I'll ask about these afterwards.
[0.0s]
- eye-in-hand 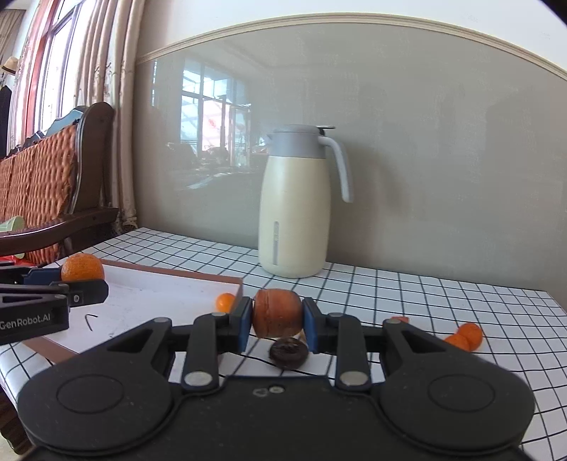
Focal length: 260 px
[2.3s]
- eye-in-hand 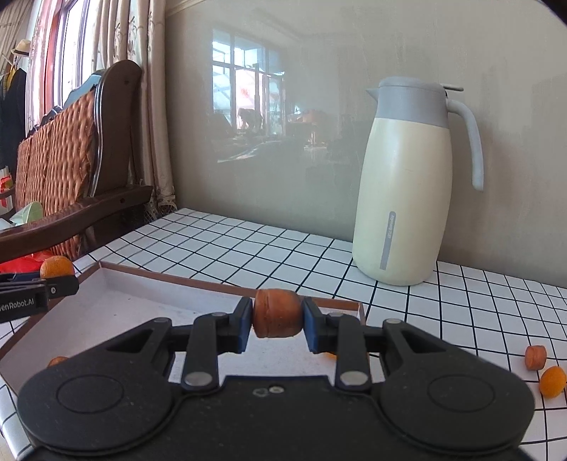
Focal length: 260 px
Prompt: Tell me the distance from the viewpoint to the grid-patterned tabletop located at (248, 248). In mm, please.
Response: Estimated at 446 mm.

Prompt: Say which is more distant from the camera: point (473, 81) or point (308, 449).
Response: The more distant is point (473, 81).

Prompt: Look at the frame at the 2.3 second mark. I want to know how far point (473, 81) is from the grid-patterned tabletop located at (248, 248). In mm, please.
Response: Roughly 489 mm in a straight line.

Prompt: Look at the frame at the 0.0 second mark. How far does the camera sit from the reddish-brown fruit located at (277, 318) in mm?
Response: Estimated at 125 mm.

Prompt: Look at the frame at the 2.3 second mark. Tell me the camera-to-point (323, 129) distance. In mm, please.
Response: Point (323, 129) sits about 449 mm away.

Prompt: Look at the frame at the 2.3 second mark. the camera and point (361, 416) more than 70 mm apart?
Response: nope

